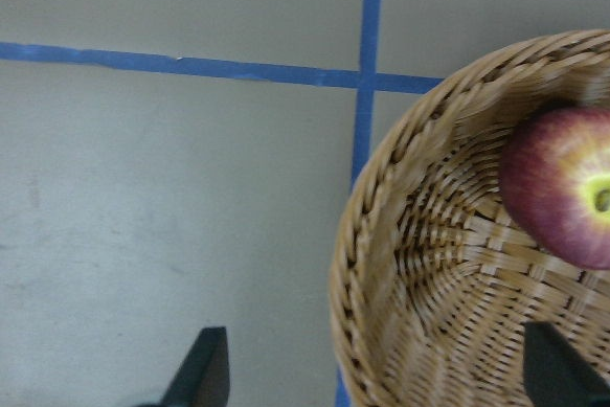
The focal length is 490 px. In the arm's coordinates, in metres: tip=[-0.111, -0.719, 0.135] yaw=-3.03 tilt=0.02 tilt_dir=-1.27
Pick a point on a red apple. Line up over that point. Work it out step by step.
Red apple: pixel (584, 171)
Going straight down, the gripper lands at: (363, 273)
Offset right in the picture: about 0.095 m
Offset up in the picture: about 0.046 m
Picture right, in the arm's axes = (cos(yaw), sin(yaw)) = (cos(-3.03), sin(-3.03)) = (-0.994, -0.111)
Picture up, in the arm's axes = (-sin(yaw), cos(yaw)) = (0.111, -0.994)
Move = offset right * picture right + offset up * picture up = 0.095 * (-0.994, -0.111) + 0.046 * (0.111, -0.994) = (-0.089, -0.056) m
Goal = tip + move = (-0.111, -0.719) + (-0.089, -0.056) = (-0.200, -0.775) m
Length of the move = sqrt((-0.089)^2 + (-0.056)^2) = 0.105 m
Lined up before the move (within 0.02 m)? 0.105 >= 0.02, so no
